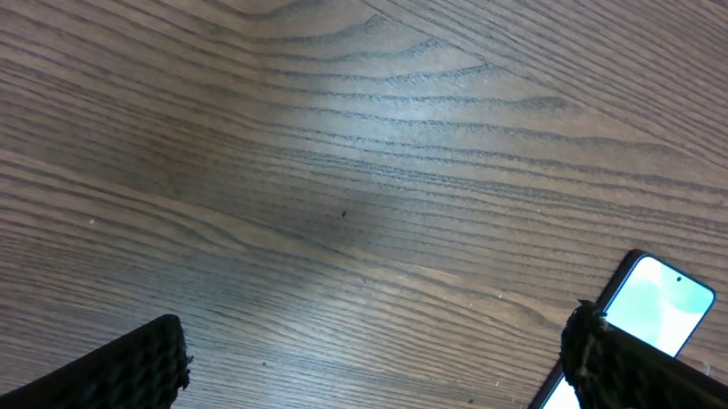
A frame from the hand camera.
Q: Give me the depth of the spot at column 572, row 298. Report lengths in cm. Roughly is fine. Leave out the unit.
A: 24
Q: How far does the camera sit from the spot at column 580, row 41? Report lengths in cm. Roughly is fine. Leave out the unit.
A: 21
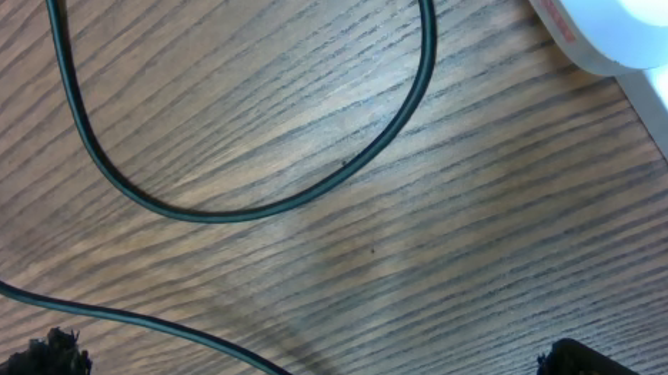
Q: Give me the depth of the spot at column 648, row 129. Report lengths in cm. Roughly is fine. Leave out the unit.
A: 15
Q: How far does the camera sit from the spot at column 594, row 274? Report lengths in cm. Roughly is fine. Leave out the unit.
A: 16
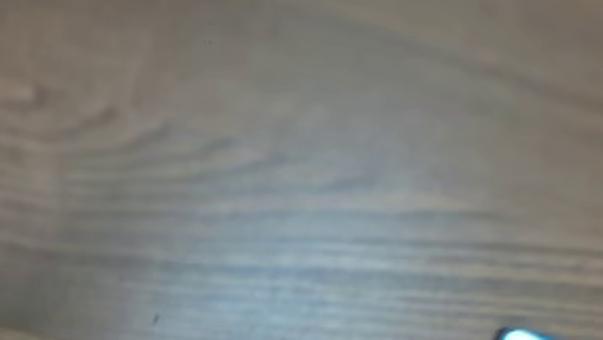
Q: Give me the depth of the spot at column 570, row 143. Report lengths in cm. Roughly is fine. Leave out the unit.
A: 43
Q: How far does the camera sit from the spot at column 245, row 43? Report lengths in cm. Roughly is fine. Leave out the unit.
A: 39
